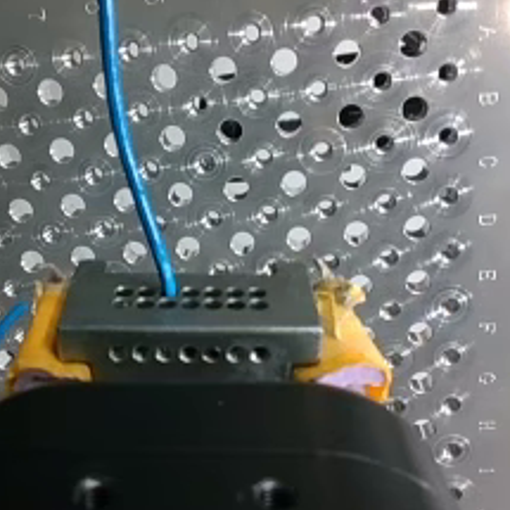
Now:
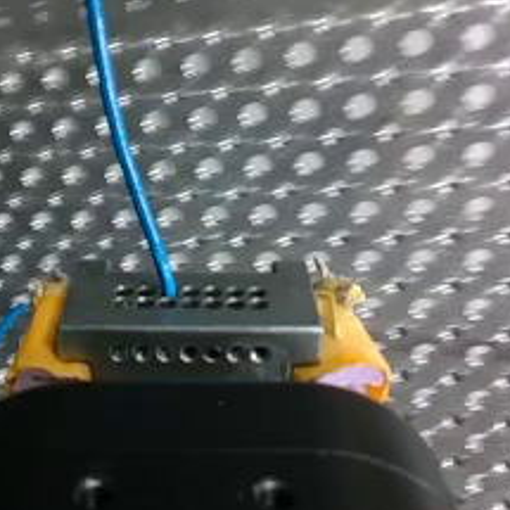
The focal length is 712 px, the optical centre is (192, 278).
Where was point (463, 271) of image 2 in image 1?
hidden
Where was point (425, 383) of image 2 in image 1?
hidden
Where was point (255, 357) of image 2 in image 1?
moved
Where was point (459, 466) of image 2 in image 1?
hidden
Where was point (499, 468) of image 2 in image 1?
hidden
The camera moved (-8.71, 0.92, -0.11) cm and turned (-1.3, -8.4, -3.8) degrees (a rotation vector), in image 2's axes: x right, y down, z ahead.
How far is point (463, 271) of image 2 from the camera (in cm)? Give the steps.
In image 1: hidden, so can't triangulate
Depth ≈ 29.1 cm
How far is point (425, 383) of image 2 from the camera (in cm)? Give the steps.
In image 1: hidden, so can't triangulate
Depth ≈ 31.3 cm
